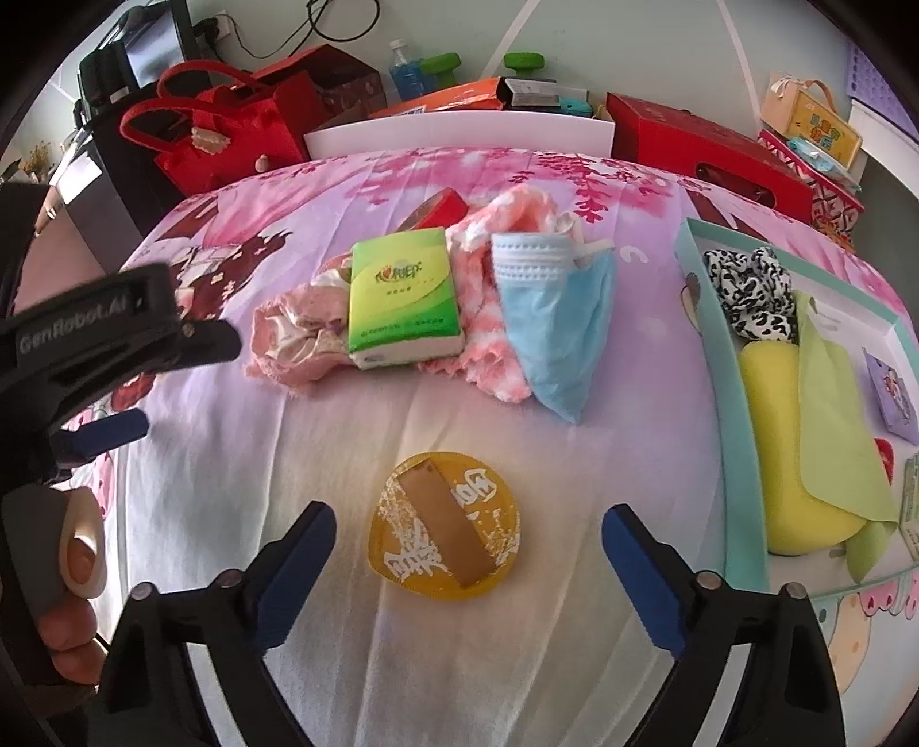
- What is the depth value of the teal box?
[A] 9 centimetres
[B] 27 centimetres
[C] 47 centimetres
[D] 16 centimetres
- D
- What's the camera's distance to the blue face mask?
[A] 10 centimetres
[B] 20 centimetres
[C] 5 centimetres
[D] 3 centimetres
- A
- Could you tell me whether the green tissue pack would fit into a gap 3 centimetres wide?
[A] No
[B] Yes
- A
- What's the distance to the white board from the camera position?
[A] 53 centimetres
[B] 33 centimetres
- B
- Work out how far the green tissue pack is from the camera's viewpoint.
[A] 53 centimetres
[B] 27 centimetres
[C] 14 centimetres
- C
